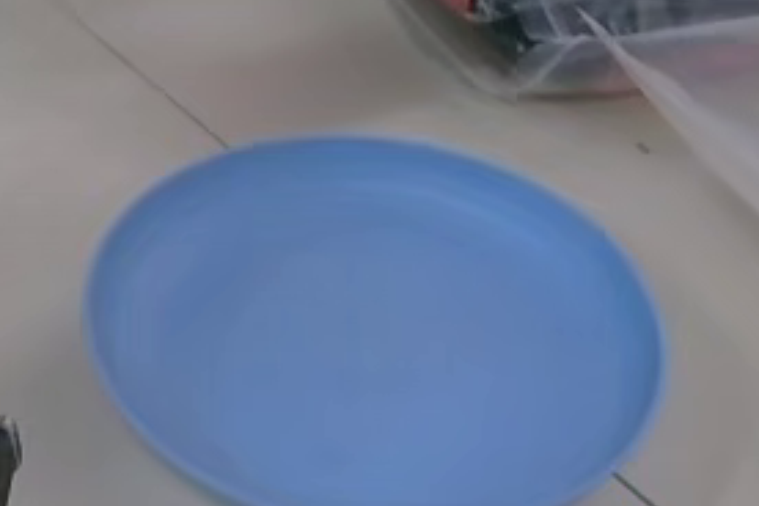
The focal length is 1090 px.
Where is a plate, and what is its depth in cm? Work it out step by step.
Location: (372, 339)
Edge pixels: (91, 276), (657, 402)
Apparent size = √((657 − 91)² + (402 − 276)²) = 580 px
Physical size ≈ 19.0 cm
Distance from the camera = focal length × physical size / apparent size = 1090 × 19.0 / 580 = 35.7 cm
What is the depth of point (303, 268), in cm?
40.2
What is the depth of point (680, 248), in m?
0.428
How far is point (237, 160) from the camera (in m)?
0.416
